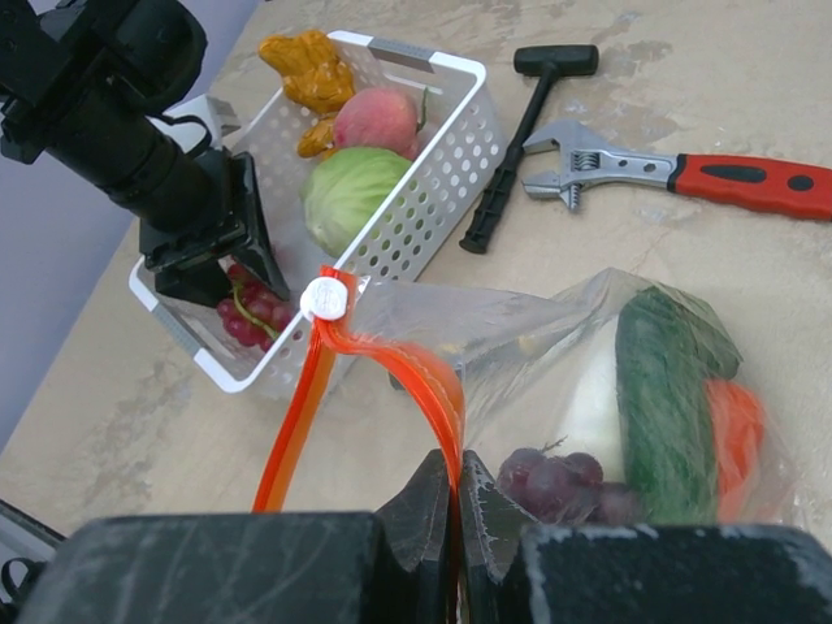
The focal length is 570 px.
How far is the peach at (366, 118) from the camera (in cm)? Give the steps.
Real size ≈ 6.9 cm
Edge pixels: (338, 114), (419, 126)
Size in pixels = sqrt((419 - 338)^2 + (126 - 114)^2) = 82 px
Distance = focal length * real size / size in pixels = 570 * 6.9 / 82 = 48.0 cm
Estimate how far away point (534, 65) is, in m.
0.488
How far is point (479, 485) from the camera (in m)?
0.109
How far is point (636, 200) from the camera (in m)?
0.408
